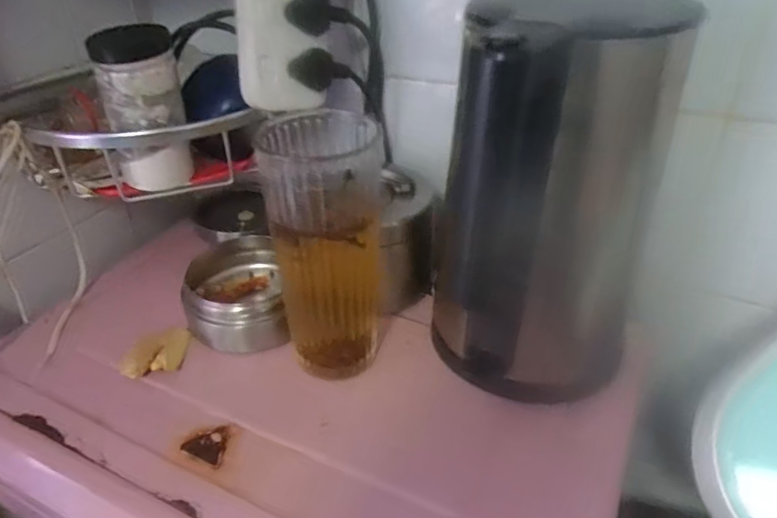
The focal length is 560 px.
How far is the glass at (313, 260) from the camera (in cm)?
42.2
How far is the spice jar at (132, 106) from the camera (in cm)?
48.2
